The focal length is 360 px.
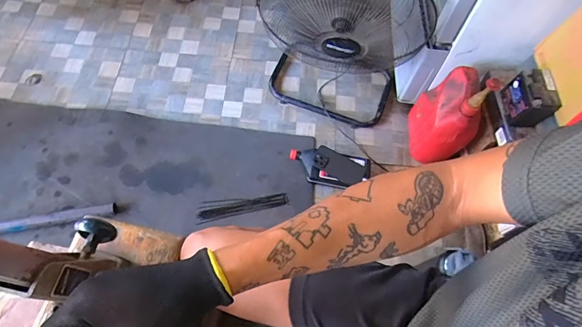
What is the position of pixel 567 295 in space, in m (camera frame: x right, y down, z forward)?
(0.182, 0.087, 0.236)

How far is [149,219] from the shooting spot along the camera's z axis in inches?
43.06

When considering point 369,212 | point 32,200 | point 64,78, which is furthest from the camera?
point 64,78

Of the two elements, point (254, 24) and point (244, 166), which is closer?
point (244, 166)

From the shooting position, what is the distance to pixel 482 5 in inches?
35.21

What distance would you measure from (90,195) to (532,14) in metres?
1.334

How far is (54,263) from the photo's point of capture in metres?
0.411

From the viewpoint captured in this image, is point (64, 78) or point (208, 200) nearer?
point (208, 200)

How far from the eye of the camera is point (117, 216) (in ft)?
3.508

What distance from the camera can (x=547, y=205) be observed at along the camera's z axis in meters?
0.266

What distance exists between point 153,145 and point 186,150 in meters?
0.117

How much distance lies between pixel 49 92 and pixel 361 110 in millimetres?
1113

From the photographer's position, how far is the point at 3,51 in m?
1.327

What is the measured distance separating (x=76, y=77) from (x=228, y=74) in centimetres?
54.7

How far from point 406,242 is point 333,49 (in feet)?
2.571

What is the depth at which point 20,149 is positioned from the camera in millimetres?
1164

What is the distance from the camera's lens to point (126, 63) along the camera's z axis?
134.1 centimetres

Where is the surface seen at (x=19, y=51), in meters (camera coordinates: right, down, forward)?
(-1.004, -0.414, 1.323)

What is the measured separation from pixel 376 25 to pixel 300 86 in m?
0.394

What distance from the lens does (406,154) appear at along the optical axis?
4.043 feet

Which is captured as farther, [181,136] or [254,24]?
[254,24]

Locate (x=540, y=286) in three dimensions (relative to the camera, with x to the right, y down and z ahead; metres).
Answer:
(0.196, 0.096, 0.280)

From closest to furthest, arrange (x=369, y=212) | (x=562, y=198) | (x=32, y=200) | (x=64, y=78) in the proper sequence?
(x=562, y=198) < (x=369, y=212) < (x=32, y=200) < (x=64, y=78)
